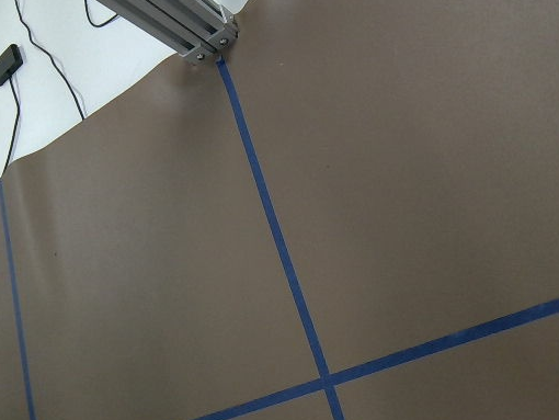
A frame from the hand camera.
Q: What's the range from the camera to pixel <521, 113>?
A: The depth is 16.1 inches.
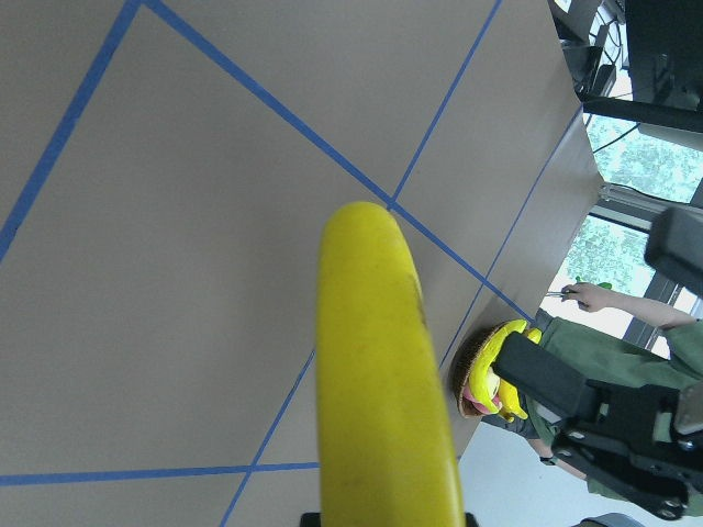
Q: What's the range from the camera to pixel <167, 34>?
A: The depth is 15.3 inches.
